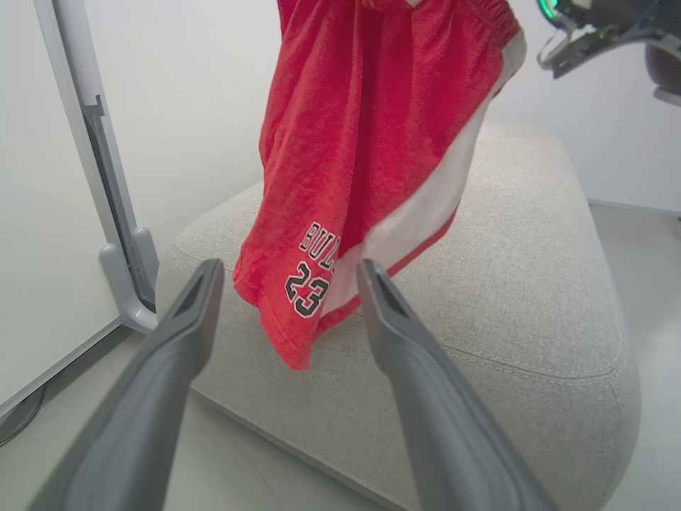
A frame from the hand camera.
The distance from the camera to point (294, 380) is 38.2cm.
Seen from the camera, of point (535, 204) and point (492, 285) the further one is point (535, 204).
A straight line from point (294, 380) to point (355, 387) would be 7.4cm long.
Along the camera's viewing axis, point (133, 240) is 68.2cm out.
